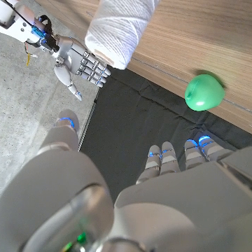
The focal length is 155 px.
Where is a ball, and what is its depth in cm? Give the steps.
Pixel: (205, 92)
Opposite edges: (190, 81), (215, 106)
Apparent size = sqrt((215 - 190)^2 + (106 - 81)^2) = 35 px
Real size ≈ 7.2 cm
Depth = focal length * real size / apparent size = 155 * 7.2 / 35 = 31.9 cm
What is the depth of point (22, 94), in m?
0.873
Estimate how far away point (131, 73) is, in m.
1.011
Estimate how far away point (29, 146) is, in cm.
107.6
